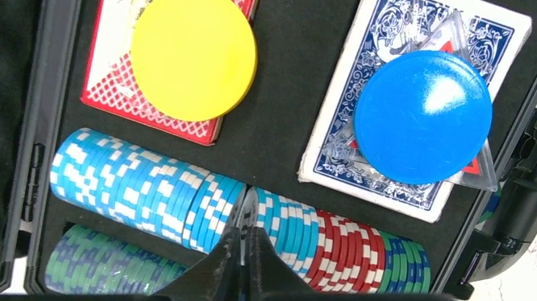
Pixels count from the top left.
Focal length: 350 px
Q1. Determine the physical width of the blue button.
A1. 4.9 centimetres wide.

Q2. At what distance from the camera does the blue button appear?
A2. Around 13.0 centimetres.

